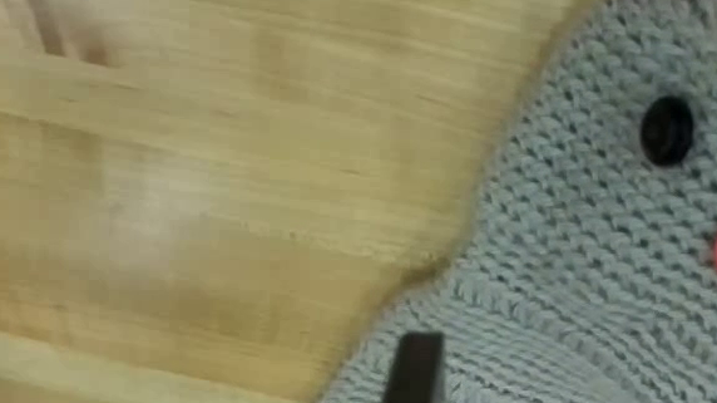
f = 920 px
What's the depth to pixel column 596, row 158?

Roughly 9.8 inches.

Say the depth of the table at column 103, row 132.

Roughly 13.4 inches.

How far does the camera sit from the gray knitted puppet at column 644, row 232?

It's 9.5 inches away.

